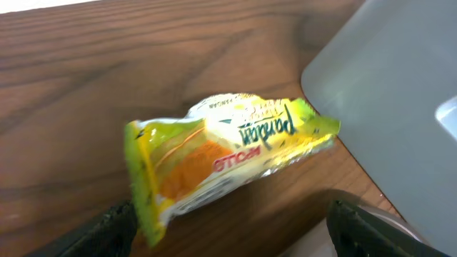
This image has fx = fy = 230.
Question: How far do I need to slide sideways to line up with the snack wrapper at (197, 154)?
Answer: Left by 17 millimetres.

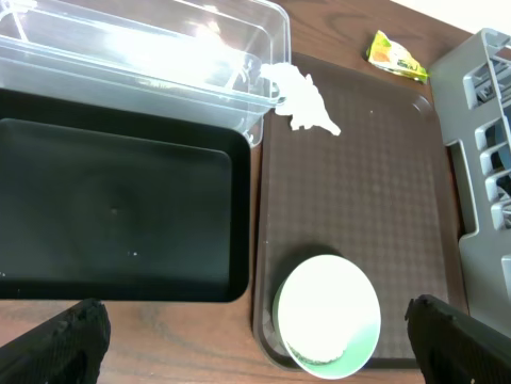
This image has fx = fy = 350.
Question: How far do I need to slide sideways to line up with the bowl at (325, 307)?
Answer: Right by 78 millimetres.

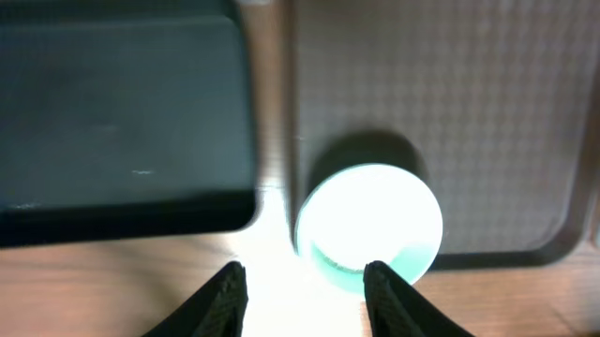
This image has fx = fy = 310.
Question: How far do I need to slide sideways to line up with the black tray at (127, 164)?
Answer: Left by 158 millimetres.

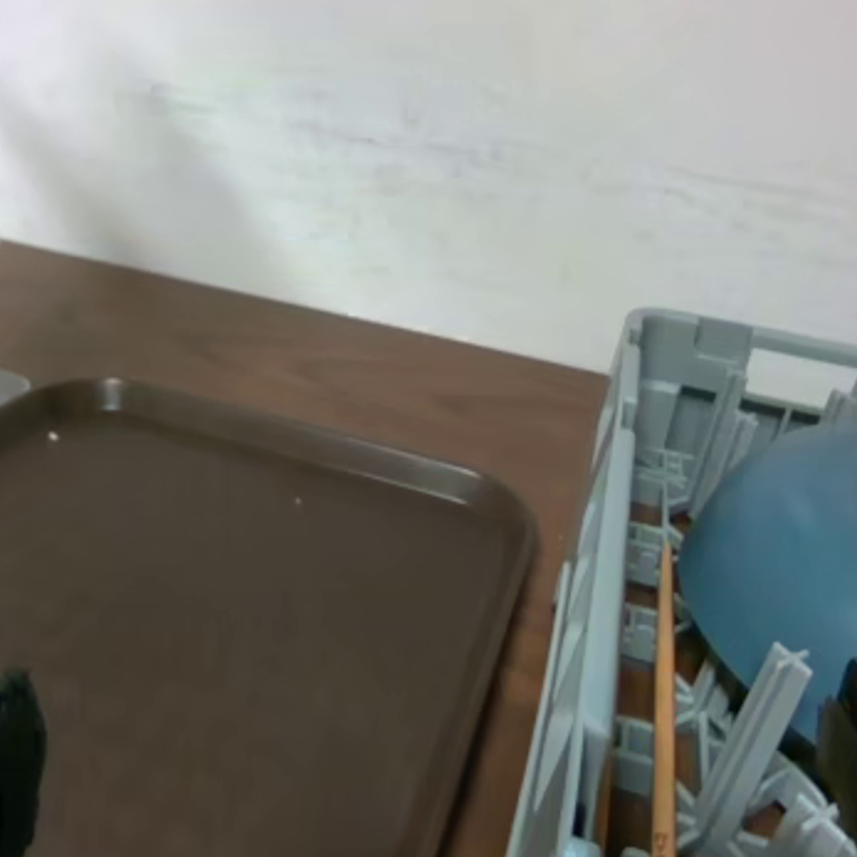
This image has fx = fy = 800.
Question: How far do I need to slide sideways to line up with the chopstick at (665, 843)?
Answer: Right by 74 millimetres.

